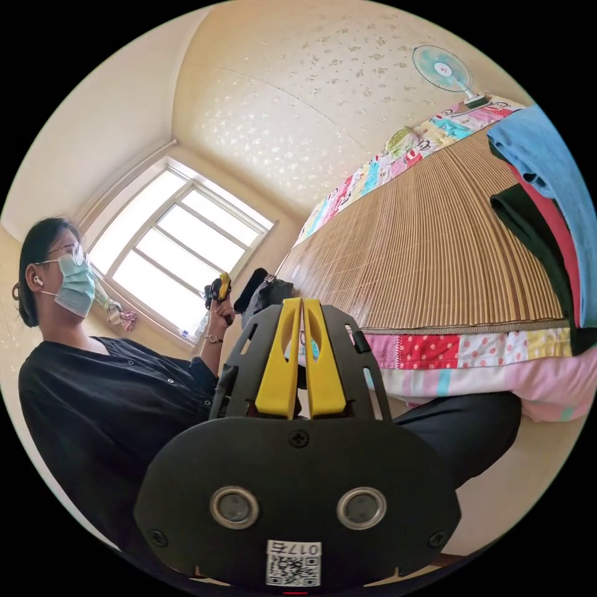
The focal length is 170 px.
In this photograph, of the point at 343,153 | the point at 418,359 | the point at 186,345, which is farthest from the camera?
the point at 186,345

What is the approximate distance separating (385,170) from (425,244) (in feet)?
3.741

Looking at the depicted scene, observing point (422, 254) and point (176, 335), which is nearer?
point (422, 254)

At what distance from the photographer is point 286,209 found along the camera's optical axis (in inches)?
113.17

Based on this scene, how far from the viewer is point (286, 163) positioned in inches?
81.20

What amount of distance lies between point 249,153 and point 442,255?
119.29 inches

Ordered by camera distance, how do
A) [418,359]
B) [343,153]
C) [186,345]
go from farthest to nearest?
[186,345] > [343,153] > [418,359]

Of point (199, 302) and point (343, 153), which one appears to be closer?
point (343, 153)

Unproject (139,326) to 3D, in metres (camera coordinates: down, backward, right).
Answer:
(0.306, -1.991, -2.329)

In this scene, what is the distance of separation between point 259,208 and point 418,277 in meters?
2.978

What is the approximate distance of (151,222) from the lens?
7.291ft

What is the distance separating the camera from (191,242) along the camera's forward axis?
2516 mm

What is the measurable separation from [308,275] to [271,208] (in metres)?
2.310

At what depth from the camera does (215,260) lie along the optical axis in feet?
8.628

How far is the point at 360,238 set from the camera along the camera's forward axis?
84.4 cm

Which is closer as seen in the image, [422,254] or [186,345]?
[422,254]

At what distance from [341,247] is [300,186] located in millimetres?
2081

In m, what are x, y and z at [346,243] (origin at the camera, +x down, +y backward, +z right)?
(-0.356, -0.934, 0.300)

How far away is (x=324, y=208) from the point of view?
2050 mm

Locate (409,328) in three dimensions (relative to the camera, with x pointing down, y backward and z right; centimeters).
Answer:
(5.5, -37.9, 28.8)

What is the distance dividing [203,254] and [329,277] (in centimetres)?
248.2

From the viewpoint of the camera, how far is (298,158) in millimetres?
1937

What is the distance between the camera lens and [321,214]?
6.483ft
